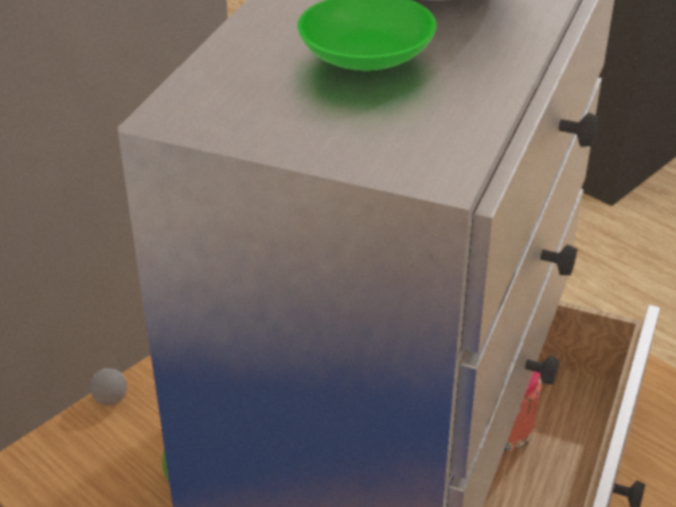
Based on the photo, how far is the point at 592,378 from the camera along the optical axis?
1.306 metres

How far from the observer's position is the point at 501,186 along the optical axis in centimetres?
72.7

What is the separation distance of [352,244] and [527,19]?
0.266 meters

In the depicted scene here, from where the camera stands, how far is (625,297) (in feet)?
8.663

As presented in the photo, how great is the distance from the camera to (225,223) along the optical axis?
77.1 cm

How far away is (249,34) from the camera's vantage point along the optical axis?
34.11 inches

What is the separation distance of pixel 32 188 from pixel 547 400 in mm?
741

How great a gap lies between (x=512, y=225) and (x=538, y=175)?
0.077m

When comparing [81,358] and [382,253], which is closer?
[382,253]

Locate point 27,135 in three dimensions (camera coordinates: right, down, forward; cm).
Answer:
(-41.3, -15.7, 146.9)

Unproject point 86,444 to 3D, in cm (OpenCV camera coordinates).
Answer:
(-28.1, 21.4, 124.1)

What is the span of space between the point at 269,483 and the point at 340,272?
255 mm

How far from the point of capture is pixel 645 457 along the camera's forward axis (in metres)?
1.231

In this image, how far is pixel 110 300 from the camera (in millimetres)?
1733

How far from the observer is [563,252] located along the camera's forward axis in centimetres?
95.7

